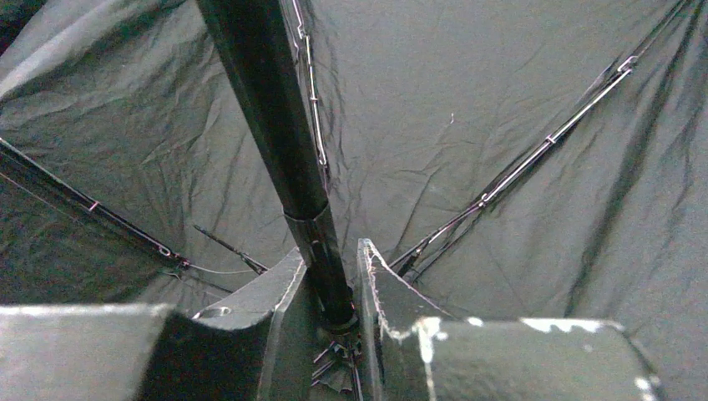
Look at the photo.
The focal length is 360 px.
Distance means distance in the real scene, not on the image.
**How far is point column 275, row 362 located from point column 381, row 25? A rough figure will do. Reply in plain English.**
They're about 33 cm apart.

**Estimate depth: point column 362, row 141. A rough figure will do. Reply in plain English.**
Approximately 34 cm.

**Tell me the distance from the viewpoint to point column 275, row 362. A rough figure will do. Reply in plain English.**
Estimated at 6 cm.

